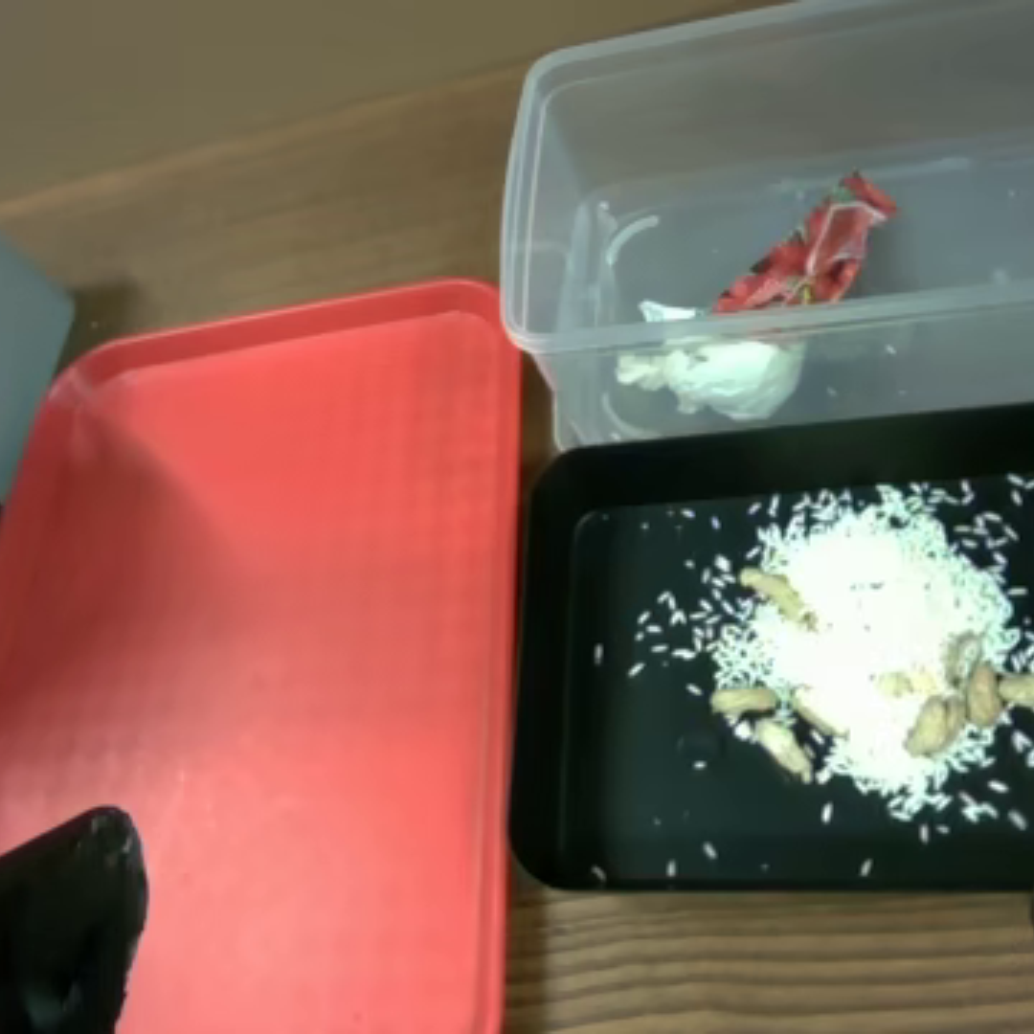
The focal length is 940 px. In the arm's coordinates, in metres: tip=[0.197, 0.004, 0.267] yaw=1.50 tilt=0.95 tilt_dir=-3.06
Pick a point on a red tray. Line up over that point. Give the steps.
Red tray: pixel (236, 647)
Spot straight below the gripper: (746, 984)
Offset right in the picture ≈ -0.233 m
Offset up in the picture ≈ 0.145 m
Picture right, in the arm's axes = (cos(yaw), sin(yaw)) = (cos(1.50), sin(1.50)) = (0.071, 0.997)
Picture up, in the arm's axes = (-sin(yaw), cos(yaw)) = (-0.997, 0.071)
Move = offset right · picture right + offset up · picture up = -0.233 · (0.071, 0.997) + 0.145 · (-0.997, 0.071) = (-0.161, -0.222) m
Target = tip + move = (0.197, 0.004) + (-0.161, -0.222) = (0.036, -0.218) m
Length of the move = √((-0.161)² + (-0.222)²) = 0.274 m
Lined up to begin with (within 0.02 m)? 0.274 ≥ 0.02, so no
